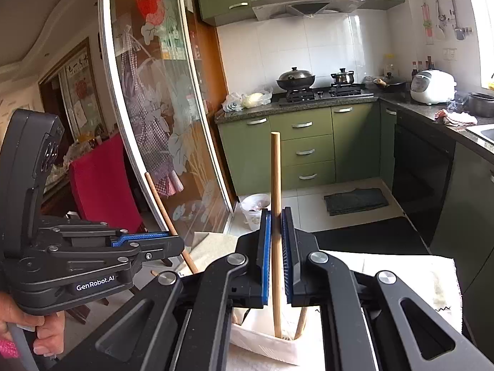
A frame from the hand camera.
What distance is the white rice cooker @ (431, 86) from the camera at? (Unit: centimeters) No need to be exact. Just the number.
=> 101
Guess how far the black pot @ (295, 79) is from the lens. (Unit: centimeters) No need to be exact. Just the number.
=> 162
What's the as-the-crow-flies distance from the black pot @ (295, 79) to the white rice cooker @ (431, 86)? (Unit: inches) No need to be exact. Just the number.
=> 40
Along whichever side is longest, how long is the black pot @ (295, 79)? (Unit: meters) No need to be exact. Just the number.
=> 0.26
